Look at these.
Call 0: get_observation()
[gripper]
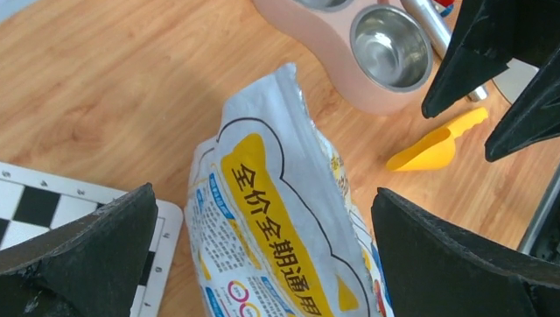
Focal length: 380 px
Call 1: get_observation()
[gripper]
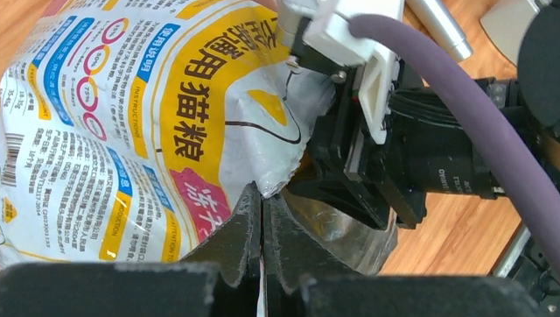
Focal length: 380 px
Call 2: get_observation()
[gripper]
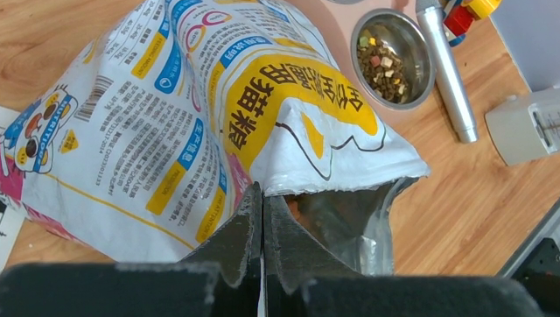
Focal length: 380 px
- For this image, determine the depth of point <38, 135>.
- 24.9 centimeters
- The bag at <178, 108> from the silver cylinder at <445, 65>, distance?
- 46.4 centimeters
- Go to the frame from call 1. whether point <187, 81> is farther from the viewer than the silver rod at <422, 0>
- No
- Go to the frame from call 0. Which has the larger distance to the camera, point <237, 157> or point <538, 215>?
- Point <538, 215>
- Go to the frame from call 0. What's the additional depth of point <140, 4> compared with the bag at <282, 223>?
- 24.5 centimeters
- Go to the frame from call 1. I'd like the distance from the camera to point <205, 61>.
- 16.7 centimeters
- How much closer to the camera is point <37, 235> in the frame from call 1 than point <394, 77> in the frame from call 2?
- 30.7 centimeters
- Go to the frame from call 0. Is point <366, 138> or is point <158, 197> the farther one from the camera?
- Point <366, 138>
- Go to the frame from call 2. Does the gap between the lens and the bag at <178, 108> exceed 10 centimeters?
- Yes
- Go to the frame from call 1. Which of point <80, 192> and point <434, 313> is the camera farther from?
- Point <80, 192>
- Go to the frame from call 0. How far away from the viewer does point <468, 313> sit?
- 8.2 centimeters
